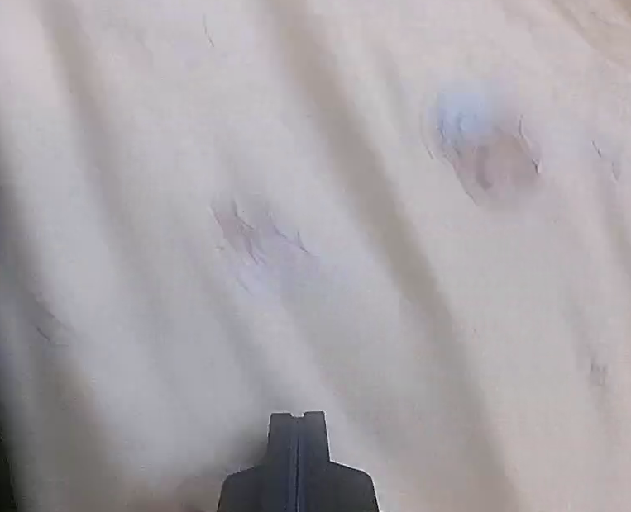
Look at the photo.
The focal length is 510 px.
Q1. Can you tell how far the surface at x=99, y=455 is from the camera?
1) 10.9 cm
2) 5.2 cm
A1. 1

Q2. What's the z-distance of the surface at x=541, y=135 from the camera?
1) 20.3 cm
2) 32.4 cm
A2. 1

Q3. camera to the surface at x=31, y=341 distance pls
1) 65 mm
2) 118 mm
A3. 2

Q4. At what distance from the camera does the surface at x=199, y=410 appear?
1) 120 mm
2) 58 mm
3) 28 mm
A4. 1

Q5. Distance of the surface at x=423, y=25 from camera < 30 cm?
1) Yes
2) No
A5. 1

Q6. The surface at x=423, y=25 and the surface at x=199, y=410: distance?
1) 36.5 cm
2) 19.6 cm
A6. 2

